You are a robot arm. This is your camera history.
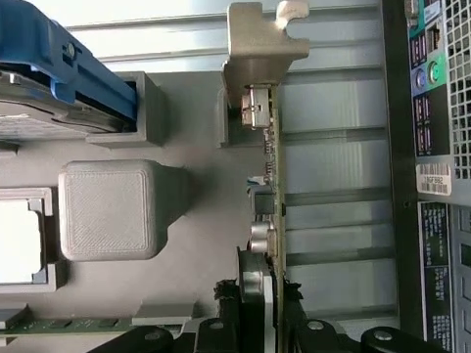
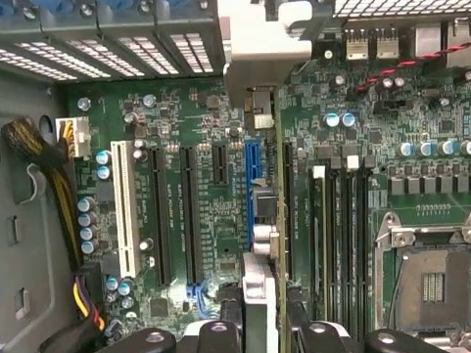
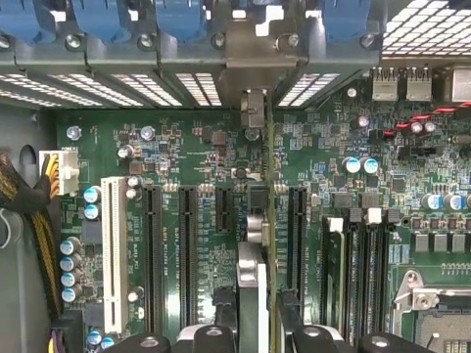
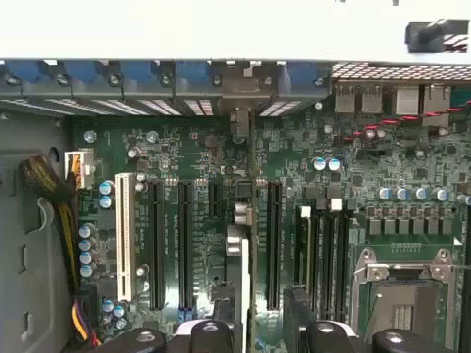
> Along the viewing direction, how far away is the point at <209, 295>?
0.272 metres
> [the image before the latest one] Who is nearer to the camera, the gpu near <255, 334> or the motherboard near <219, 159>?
the gpu
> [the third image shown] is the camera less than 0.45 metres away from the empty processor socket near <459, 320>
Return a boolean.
true
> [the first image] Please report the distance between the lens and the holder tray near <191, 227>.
0.249 metres
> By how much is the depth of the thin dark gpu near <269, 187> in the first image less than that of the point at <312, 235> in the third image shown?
0.067 metres
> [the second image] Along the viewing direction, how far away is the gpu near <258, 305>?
0.131 metres
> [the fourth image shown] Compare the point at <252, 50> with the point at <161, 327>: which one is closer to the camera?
the point at <252, 50>
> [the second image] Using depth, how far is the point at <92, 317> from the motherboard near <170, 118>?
0.126 metres
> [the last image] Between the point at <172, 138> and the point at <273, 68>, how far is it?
0.125 metres
